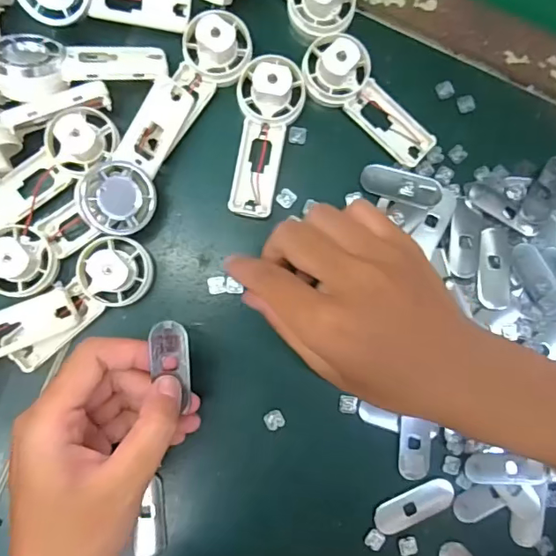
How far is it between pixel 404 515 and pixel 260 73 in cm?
27.1

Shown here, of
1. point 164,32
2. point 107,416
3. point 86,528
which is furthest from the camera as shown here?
point 164,32

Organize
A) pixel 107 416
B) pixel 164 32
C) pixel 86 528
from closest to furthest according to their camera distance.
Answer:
pixel 86 528 → pixel 107 416 → pixel 164 32

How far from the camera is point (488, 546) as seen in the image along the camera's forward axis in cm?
30.7

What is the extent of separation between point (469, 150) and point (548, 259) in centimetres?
8.2

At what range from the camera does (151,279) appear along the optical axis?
30.0cm

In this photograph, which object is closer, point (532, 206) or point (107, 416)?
point (107, 416)

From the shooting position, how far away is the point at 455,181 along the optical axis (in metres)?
0.315

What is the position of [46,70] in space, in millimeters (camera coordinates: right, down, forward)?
(-126, -112, 273)

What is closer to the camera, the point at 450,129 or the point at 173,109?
the point at 173,109

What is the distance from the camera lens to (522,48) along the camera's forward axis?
1.061 feet

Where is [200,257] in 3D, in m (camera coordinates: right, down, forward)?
(-0.047, -0.012, 0.304)

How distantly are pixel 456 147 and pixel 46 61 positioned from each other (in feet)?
0.801

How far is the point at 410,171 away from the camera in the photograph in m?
0.312

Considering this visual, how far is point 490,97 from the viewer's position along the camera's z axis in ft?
1.041

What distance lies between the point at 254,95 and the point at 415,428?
0.221m

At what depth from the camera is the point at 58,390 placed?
22.3 centimetres

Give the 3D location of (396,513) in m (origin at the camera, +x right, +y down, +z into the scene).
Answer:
(0.070, 0.140, 0.303)

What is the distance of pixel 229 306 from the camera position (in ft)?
1.001

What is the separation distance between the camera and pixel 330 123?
0.312m

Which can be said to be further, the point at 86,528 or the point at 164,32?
the point at 164,32

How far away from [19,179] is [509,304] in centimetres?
29.9

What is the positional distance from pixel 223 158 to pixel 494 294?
18.5cm
